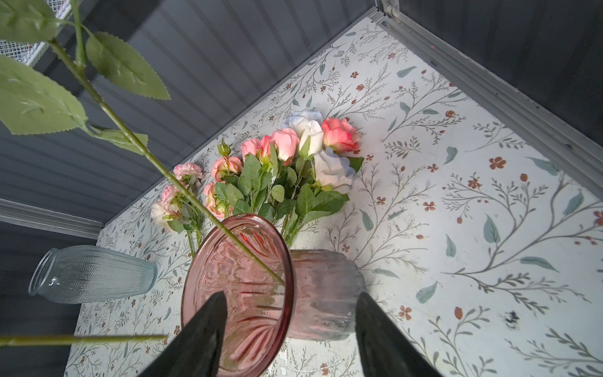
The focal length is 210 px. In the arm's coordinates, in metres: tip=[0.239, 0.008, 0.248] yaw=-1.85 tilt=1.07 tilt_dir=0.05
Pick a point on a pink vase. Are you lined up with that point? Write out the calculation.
Pink vase: at (321, 293)
Spot straight below the gripper: (379, 307)
Error right in the picture ≈ -0.030 m
Error up in the picture ≈ 0.010 m
Picture right, in the arm's axes = (cos(yaw), sin(yaw)) = (cos(-1.85), sin(-1.85)) = (-0.276, -0.961)
Picture up, in the arm's axes = (-sin(yaw), cos(yaw)) = (0.961, -0.276)
Move = error right × picture right + error up × picture up = -0.030 × (-0.276, -0.961) + 0.010 × (0.961, -0.276) = (0.018, 0.026) m
Goal = tip + move = (0.239, 0.008) + (0.018, 0.026) = (0.257, 0.034) m
Distance to move = √(0.018² + 0.026²) = 0.032 m
Lined up (within 0.02 m)? 0.032 ≥ 0.02, so no
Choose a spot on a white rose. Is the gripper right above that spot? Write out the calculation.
White rose: at (334, 173)
Spot straight below the gripper: (379, 307)
Error right in the picture ≈ -0.024 m
Error up in the picture ≈ 0.171 m
Picture right, in the arm's axes = (cos(yaw), sin(yaw)) = (cos(-1.85), sin(-1.85)) = (-0.276, -0.961)
Picture up, in the arm's axes = (-sin(yaw), cos(yaw)) = (0.961, -0.276)
Move = error right × picture right + error up × picture up = -0.024 × (-0.276, -0.961) + 0.171 × (0.961, -0.276) = (0.171, -0.024) m
Goal = tip + move = (0.239, 0.008) + (0.171, -0.024) = (0.410, -0.016) m
Distance to move = √(0.171² + (-0.024)²) = 0.173 m
Lined up (within 0.02 m)? 0.173 ≥ 0.02, so no
